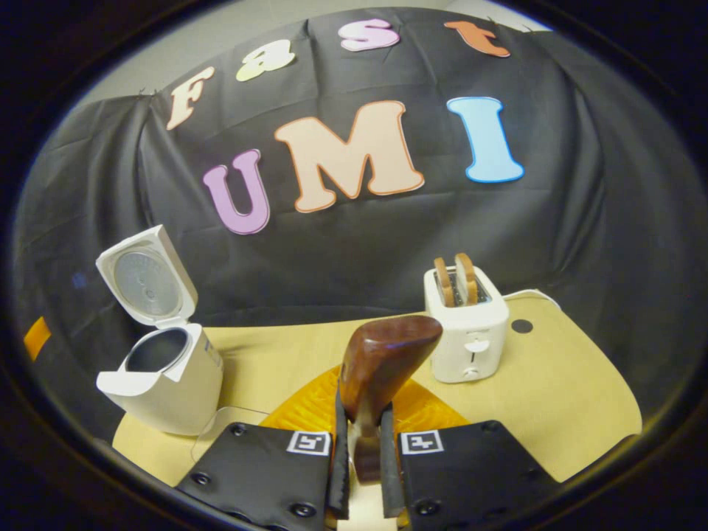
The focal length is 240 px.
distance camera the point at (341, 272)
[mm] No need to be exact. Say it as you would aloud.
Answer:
seven hundred twenty-one millimetres
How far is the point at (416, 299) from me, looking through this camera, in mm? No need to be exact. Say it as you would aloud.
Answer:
seven hundred three millimetres
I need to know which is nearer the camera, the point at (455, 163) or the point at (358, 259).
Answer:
the point at (455, 163)
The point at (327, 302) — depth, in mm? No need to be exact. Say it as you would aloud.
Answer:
seven hundred sixty-nine millimetres
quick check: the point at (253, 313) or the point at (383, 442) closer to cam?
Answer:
the point at (383, 442)
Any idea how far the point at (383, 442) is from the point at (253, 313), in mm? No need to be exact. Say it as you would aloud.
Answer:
eight hundred seventy-three millimetres
